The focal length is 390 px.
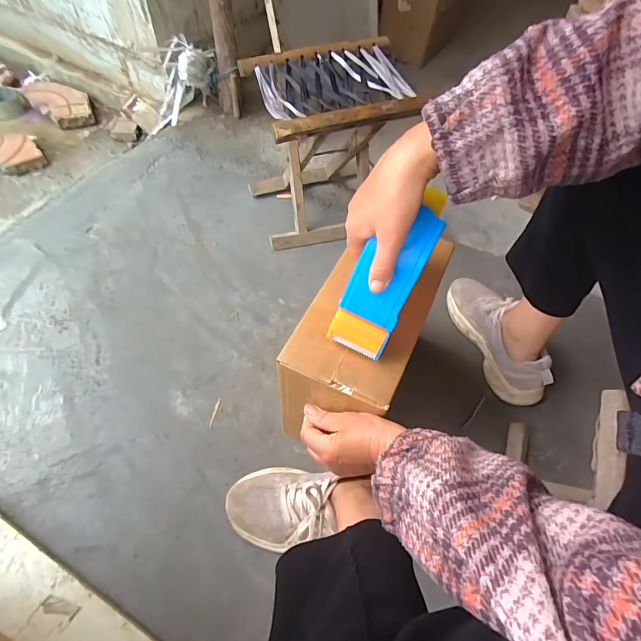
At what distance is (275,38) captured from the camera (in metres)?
0.79

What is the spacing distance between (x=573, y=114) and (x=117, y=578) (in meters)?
0.66

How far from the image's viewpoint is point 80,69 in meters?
1.06

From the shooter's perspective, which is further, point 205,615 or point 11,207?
point 11,207

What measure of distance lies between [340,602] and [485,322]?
0.51 m

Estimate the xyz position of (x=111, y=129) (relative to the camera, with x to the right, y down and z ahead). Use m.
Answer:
(-0.532, -0.486, 0.994)

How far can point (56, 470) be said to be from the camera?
0.55 metres

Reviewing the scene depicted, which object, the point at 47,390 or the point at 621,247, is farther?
the point at 47,390

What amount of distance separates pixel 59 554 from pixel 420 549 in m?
0.47

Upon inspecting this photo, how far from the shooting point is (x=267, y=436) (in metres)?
0.61

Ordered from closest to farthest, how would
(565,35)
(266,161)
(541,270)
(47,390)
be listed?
(565,35), (541,270), (47,390), (266,161)

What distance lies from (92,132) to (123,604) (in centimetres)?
105.2

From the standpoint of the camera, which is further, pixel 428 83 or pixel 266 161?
pixel 428 83

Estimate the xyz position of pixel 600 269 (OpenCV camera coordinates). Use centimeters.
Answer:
(37.4, -6.8, 52.2)

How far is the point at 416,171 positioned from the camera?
0.31 meters

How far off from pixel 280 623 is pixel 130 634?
0.28m

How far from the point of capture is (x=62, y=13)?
37.53 inches

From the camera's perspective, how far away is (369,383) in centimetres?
40.8

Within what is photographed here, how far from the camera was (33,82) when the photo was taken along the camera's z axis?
3.537ft

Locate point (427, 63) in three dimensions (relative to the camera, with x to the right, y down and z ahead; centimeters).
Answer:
(34.1, -82.0, 124.6)

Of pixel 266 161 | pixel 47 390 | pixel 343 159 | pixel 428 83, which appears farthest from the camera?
pixel 428 83

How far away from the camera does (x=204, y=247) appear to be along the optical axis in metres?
0.80

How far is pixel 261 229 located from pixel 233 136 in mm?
309
